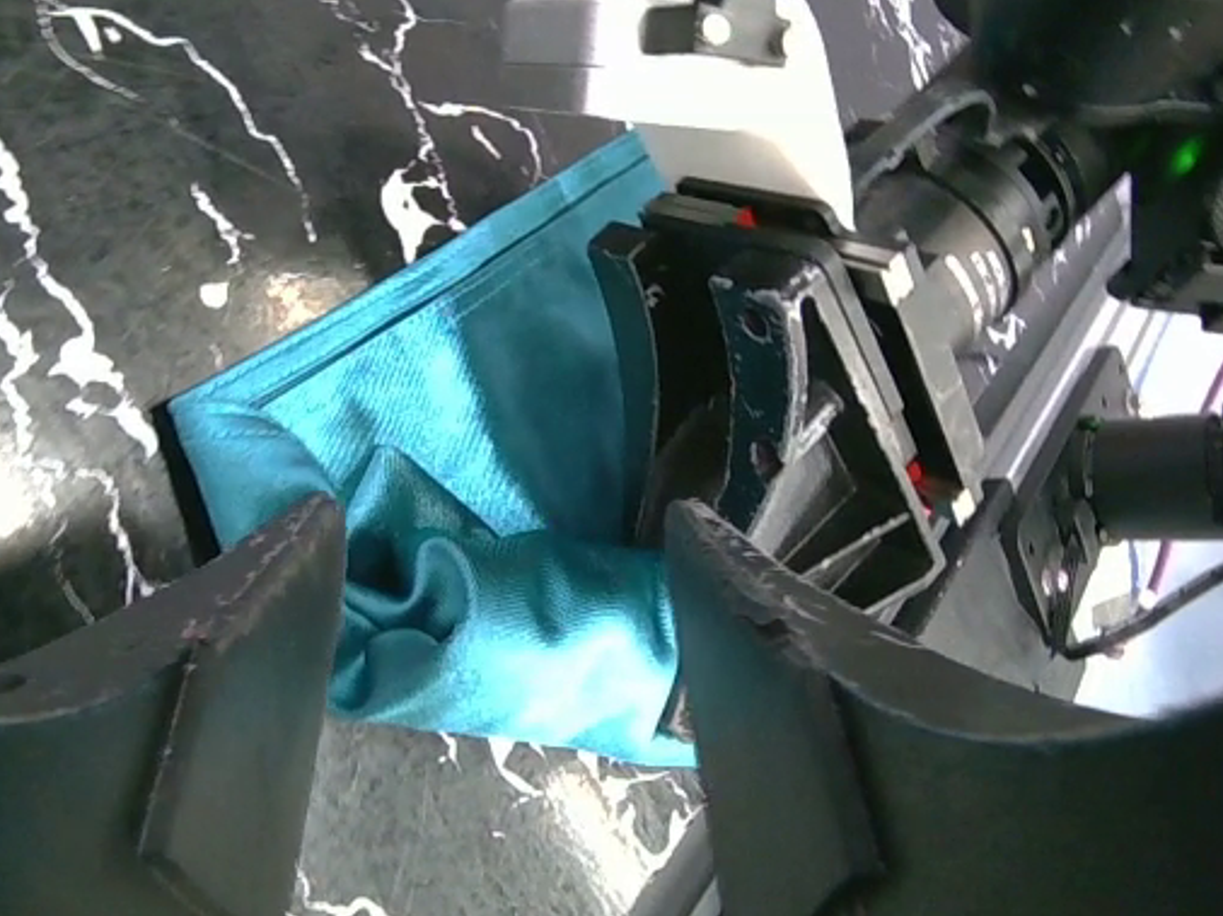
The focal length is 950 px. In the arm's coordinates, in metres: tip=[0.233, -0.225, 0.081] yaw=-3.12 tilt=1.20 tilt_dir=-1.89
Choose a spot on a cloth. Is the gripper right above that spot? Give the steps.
Cloth: pixel (448, 404)
Spot straight below the gripper: (292, 541)
Offset right in the image ≈ 0.040 m
Offset up in the image ≈ 0.035 m
Image right, in the arm's axes = (cos(yaw), sin(yaw)) = (cos(-3.12), sin(-3.12)) = (-1.000, -0.022)
Image up, in the arm's axes = (-sin(yaw), cos(yaw)) = (0.022, -1.000)
Move = offset right · image right + offset up · image up = 0.040 · (-1.000, -0.022) + 0.035 · (0.022, -1.000) = (-0.039, -0.036) m
New position = tip + move = (0.233, -0.225) + (-0.039, -0.036) = (0.194, -0.261) m
Distance to move = √((-0.039)² + (-0.036)²) = 0.053 m
Lined up (within 0.02 m)? 0.053 ≥ 0.02, so no
